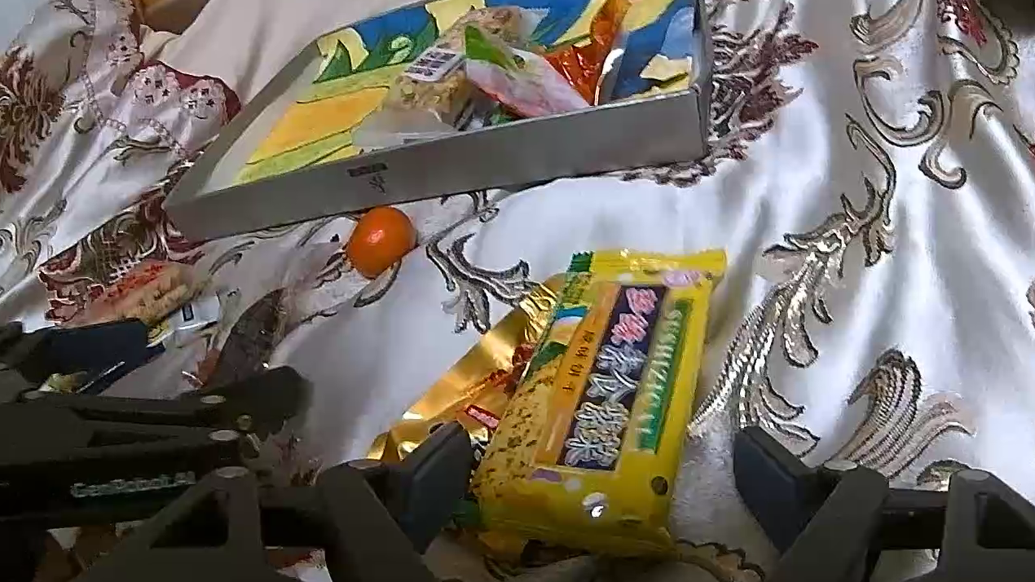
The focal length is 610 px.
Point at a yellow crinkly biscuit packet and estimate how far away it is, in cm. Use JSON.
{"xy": [579, 463], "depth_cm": 13.4}
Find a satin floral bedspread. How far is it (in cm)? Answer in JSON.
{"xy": [978, 217], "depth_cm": 19.5}
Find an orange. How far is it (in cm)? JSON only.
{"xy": [385, 235], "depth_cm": 26.5}
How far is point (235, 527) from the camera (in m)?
0.07
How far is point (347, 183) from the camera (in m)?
0.30
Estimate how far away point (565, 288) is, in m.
0.19
